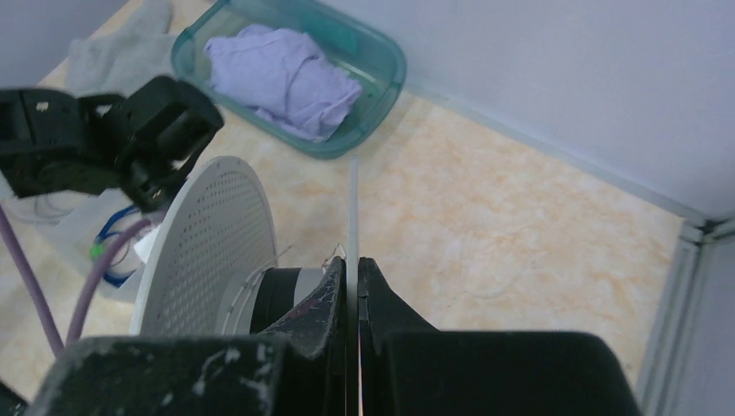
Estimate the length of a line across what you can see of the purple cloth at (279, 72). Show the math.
True size ≈ 25.3 cm
Opposite edges: (217, 37), (348, 112)
Size in pixels = √((348 − 217)² + (112 − 37)²) = 151 px
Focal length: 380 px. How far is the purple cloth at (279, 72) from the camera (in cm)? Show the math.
Depth = focal length × true size / size in pixels = 380 × 25.3 / 151 = 63.7 cm
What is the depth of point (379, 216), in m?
0.592
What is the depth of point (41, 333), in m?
0.532
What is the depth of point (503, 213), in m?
0.592
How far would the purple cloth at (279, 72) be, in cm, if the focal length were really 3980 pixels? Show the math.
Depth = focal length × true size / size in pixels = 3980 × 25.3 / 151 = 666.8 cm
